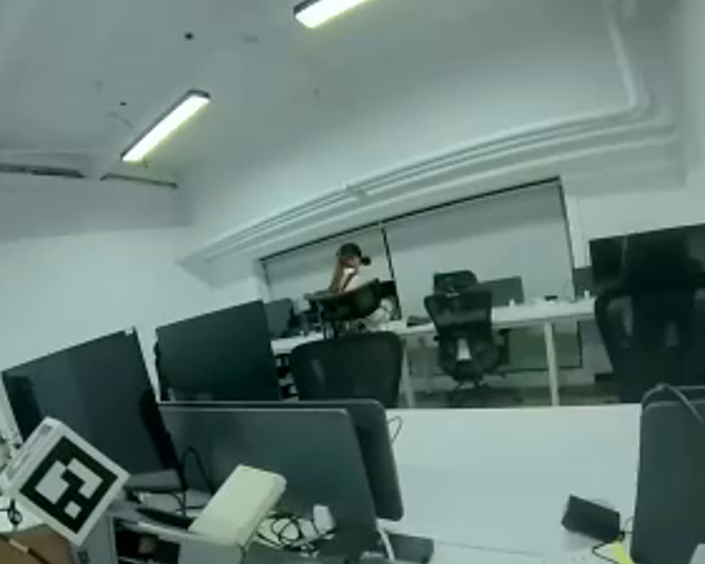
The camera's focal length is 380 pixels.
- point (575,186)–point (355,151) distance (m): 2.11
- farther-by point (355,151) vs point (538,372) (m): 0.64
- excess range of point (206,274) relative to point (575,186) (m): 2.43
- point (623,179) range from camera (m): 2.79
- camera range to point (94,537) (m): 0.20
